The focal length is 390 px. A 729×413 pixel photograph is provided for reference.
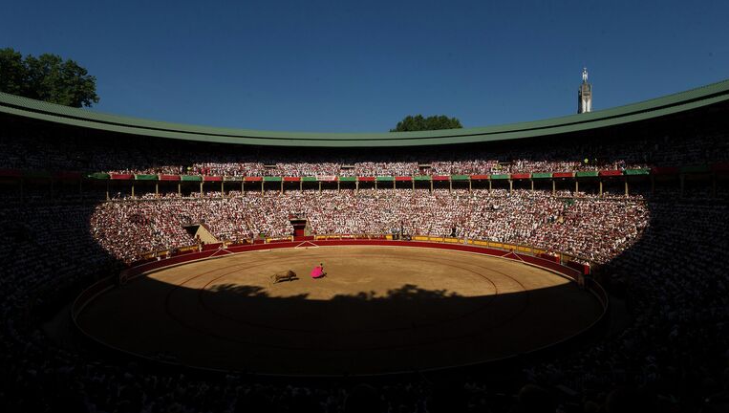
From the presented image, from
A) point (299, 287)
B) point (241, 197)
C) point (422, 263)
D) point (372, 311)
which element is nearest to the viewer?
point (372, 311)

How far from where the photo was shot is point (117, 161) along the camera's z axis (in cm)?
4876

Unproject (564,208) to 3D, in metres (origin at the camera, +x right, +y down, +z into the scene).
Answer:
(23.34, 0.28, 45.10)

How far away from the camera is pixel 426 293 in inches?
1029

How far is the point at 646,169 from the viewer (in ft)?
129

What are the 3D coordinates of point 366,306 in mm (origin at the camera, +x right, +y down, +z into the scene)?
(111, 6080, 23493)

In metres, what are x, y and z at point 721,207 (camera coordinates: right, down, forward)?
(28.87, 0.11, 31.16)

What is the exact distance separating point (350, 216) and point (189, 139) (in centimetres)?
2483

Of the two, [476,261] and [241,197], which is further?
[241,197]

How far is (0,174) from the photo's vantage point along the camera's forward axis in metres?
35.4

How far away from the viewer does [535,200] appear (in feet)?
161

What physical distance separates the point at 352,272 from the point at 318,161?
118 feet

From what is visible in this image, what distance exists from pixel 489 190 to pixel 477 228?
30.8 feet

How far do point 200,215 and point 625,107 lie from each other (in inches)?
2090

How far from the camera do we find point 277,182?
59330mm

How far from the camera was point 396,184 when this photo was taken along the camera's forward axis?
205 feet

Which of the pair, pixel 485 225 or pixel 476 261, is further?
pixel 485 225

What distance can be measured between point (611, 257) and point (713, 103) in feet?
51.1

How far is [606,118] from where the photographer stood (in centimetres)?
4608

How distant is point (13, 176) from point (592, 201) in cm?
5944

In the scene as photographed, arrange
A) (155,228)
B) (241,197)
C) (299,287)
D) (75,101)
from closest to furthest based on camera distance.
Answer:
(299,287)
(155,228)
(241,197)
(75,101)

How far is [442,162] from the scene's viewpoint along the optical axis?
2488 inches

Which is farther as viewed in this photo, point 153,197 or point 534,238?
point 153,197
